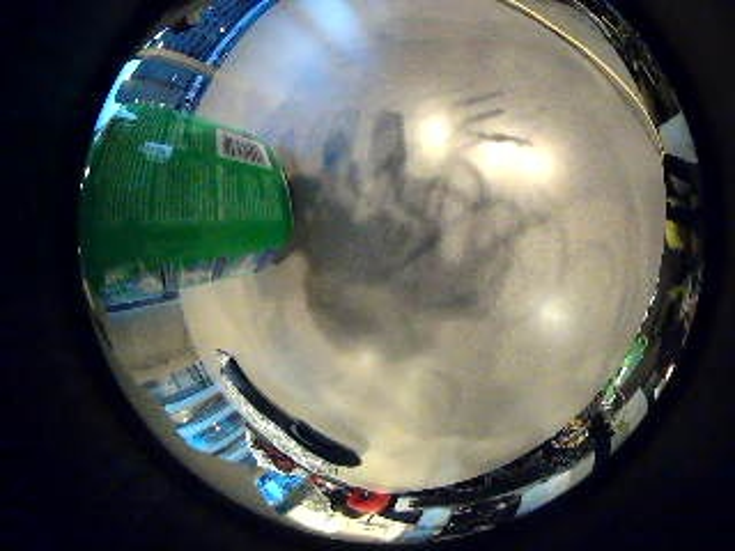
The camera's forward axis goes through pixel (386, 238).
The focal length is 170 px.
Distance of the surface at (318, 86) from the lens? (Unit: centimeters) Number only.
11.0
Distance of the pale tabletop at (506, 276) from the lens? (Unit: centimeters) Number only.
7.5
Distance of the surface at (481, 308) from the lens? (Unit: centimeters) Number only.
7.8
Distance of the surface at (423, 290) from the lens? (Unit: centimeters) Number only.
8.7
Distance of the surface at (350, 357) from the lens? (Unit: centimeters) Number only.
10.1
